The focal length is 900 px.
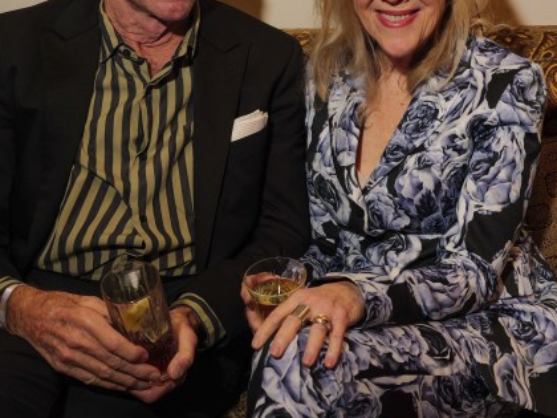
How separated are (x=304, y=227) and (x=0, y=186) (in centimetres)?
61

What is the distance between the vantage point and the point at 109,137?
176 centimetres

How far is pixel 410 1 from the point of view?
1654mm

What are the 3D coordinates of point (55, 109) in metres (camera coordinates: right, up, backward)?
(-0.43, 0.19, -1.72)

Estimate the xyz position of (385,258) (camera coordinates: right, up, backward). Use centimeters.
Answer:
(21, -10, -175)

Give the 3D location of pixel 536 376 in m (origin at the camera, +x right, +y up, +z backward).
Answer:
(0.48, -0.31, -1.66)

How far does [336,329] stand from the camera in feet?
4.72

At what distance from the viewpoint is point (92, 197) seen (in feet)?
5.77

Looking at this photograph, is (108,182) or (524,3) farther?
(524,3)

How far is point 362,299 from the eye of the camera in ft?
4.95

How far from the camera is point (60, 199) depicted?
1.76m

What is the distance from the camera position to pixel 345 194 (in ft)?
5.79

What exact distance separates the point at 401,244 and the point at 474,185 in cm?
20

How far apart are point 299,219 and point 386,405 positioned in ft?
1.62

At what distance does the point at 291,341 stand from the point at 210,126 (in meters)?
0.52

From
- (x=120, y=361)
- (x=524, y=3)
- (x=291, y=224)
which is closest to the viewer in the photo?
(x=120, y=361)

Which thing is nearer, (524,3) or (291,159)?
(291,159)

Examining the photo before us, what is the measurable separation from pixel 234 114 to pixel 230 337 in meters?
0.43

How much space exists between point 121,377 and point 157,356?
0.25 feet

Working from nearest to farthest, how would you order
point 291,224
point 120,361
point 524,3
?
point 120,361 → point 291,224 → point 524,3

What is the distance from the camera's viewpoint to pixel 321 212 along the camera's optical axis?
1855mm

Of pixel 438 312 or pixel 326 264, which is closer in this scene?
pixel 438 312

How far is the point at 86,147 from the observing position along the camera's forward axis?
5.76 feet
